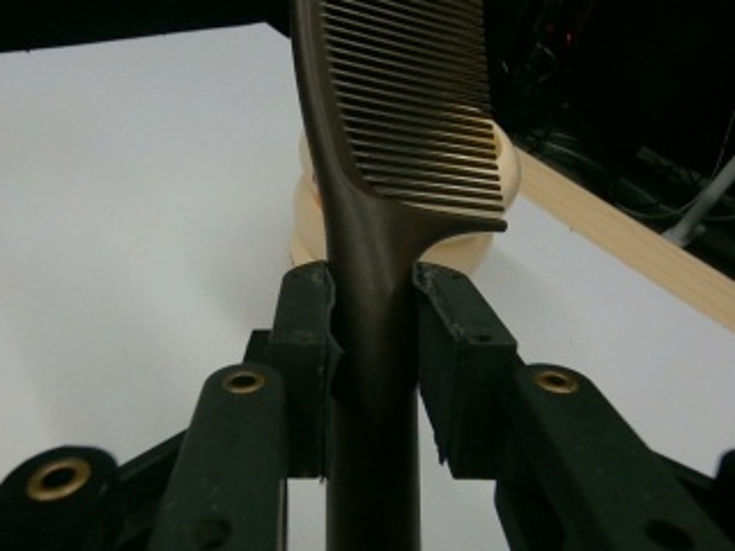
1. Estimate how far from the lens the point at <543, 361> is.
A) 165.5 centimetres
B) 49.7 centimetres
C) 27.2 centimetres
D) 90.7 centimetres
C)
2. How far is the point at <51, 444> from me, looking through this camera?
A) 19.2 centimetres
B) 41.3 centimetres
A)
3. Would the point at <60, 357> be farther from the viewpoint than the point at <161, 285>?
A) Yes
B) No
B)
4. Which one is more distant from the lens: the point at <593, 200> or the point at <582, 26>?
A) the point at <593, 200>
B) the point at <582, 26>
B)
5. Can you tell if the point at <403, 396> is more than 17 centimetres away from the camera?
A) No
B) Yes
A)
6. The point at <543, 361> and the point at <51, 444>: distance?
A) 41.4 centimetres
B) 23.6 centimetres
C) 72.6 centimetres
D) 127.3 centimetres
B)
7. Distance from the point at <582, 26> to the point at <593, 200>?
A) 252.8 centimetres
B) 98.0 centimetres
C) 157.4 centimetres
C)
